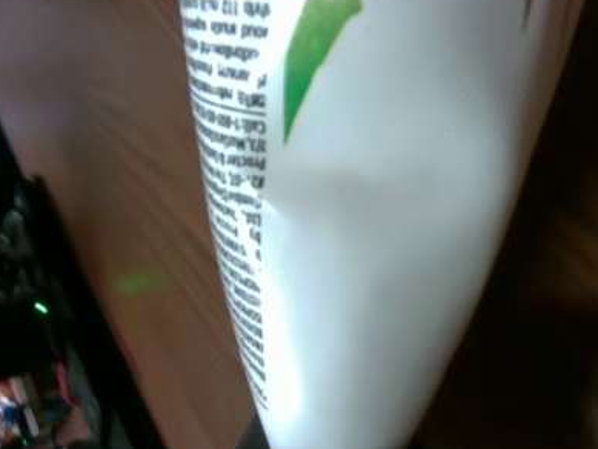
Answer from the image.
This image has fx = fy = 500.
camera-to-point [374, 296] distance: 6.3 cm.
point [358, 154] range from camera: 5.9 cm.
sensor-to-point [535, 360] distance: 10.1 cm.
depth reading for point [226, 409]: 24.3 cm.
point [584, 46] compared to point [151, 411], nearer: Point [584, 46].
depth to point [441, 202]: 6.1 cm.
